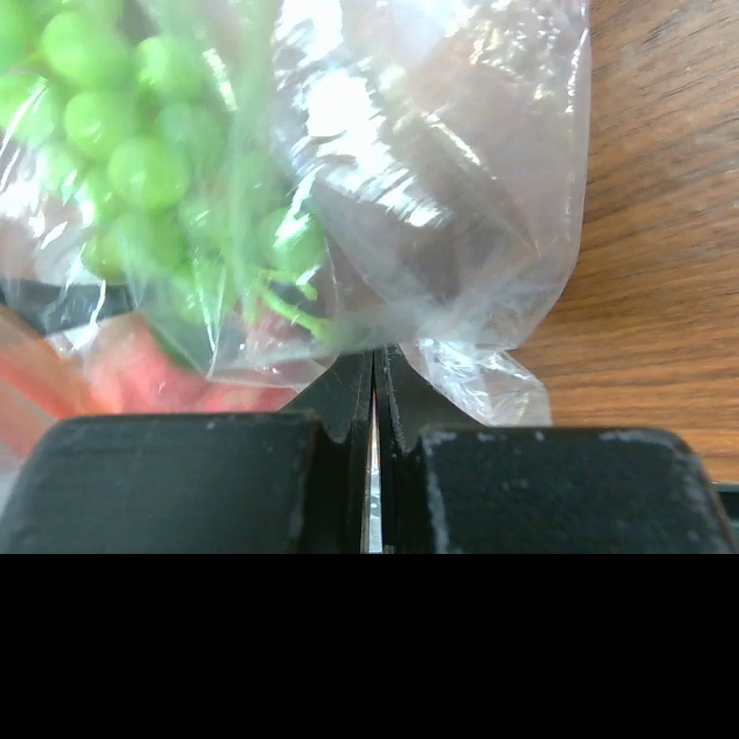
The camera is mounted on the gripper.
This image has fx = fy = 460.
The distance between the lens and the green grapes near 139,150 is 12.2cm.
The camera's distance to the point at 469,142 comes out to 11.9cm.
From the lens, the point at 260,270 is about 13.7cm away.
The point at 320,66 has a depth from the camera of 11.9cm.
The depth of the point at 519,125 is 11.4cm.
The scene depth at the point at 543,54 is 10.3cm.
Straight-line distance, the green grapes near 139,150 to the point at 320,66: 5.4cm.
